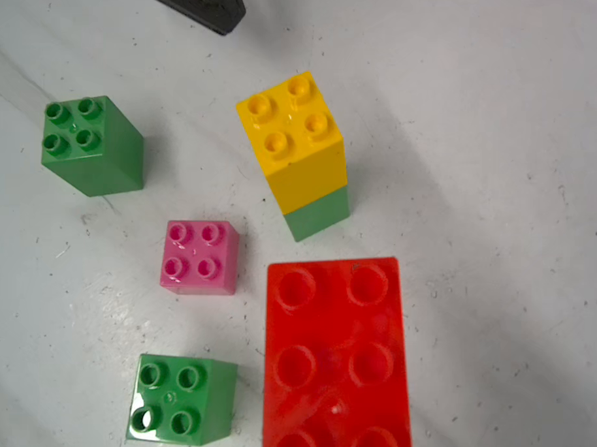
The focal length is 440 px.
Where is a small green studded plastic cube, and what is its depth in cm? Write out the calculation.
Position in the image: (90, 141)
Opposite edges: (92, 97), (92, 196)
Span in pixels = 196 - 97 = 99 px
True span ≈ 5.0 cm
Distance from the camera = focal length * true span / span in pixels = 440 * 5.0 / 99 = 22.2 cm
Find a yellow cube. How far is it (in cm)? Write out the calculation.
Position in the image: (286, 119)
Opposite edges: (271, 89), (322, 196)
Span in pixels = sqrt((322 - 271)^2 + (196 - 89)^2) = 119 px
True span ≈ 4.6 cm
Distance from the camera = focal length * true span / span in pixels = 440 * 4.6 / 119 = 17.0 cm
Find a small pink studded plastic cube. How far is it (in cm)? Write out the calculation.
Position in the image: (204, 245)
Opposite edges: (163, 256), (237, 258)
Span in pixels = sqrt((237 - 163)^2 + (258 - 256)^2) = 74 px
True span ≈ 3.5 cm
Distance from the camera = focal length * true span / span in pixels = 440 * 3.5 / 74 = 20.8 cm
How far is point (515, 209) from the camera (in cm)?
23.0
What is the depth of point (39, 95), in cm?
26.6
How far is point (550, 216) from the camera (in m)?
0.228
